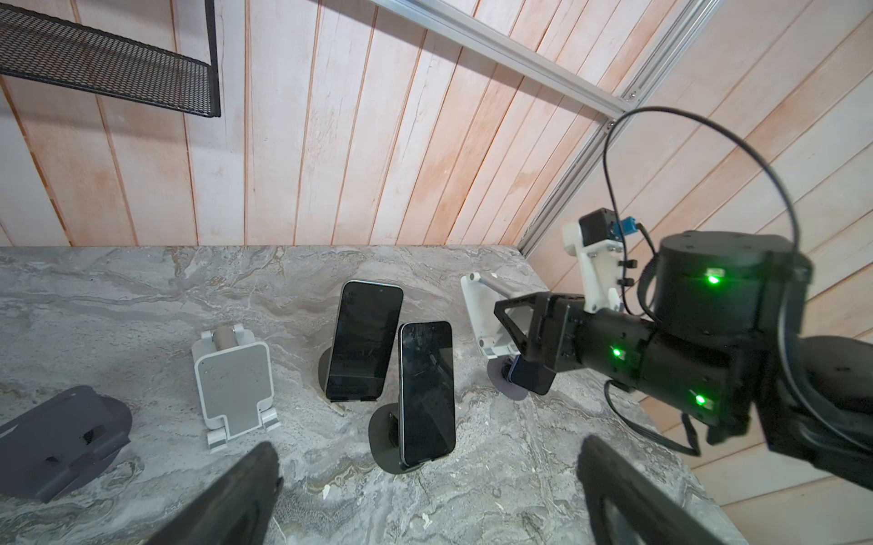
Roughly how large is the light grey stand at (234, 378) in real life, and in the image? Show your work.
Actual size ≈ 11.8 cm
Endpoints: (225, 326), (245, 433)
Apparent size = √((245 - 225)² + (433 - 326)²) = 109 px
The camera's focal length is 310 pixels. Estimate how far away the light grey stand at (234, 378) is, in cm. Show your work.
Distance from the camera = focal length · actual size / apparent size = 310 · 11.8 / 109 = 33.6 cm
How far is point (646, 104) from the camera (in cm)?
65.0
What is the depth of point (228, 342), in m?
0.351
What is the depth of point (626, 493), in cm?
7.2
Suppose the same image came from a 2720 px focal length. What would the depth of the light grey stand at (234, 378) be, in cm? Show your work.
Distance from the camera = focal length · actual size / apparent size = 2720 · 11.8 / 109 = 294.5 cm
